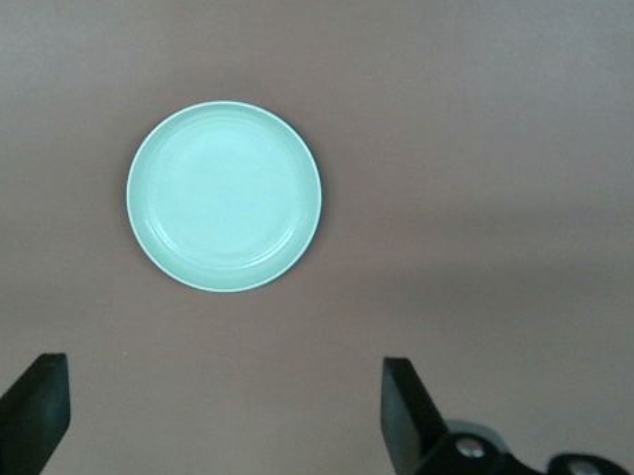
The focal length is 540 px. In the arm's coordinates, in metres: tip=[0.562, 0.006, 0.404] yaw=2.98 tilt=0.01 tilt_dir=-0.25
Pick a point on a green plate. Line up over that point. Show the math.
Green plate: at (223, 196)
Going straight down, the gripper lands at: (254, 188)
Error right in the image ≈ -0.032 m
Error up in the image ≈ -0.007 m
Image right, in the arm's axes = (cos(yaw), sin(yaw)) = (cos(2.98), sin(2.98)) = (-0.987, 0.161)
Image up, in the arm's axes = (-sin(yaw), cos(yaw)) = (-0.161, -0.987)
Move = error right × image right + error up × image up = -0.032 × (-0.987, 0.161) + (-0.007) × (-0.161, -0.987) = (0.033, 0.002) m
Goal = tip + move = (0.562, 0.006) + (0.033, 0.002) = (0.595, 0.008) m
Distance to move = √(0.033² + 0.002²) = 0.033 m
Lined up before the move (within 0.02 m)? 0.033 ≥ 0.02, so no
